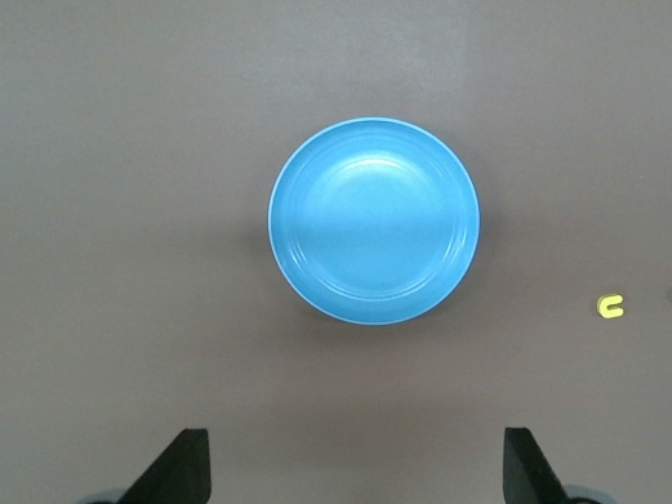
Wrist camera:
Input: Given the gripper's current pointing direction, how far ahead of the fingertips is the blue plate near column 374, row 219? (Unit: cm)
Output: 32 cm from the fingertips.
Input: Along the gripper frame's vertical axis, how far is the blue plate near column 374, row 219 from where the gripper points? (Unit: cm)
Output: It's 6 cm up.
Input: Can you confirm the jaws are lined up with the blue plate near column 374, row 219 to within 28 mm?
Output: No
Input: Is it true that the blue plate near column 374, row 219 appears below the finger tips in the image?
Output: No.
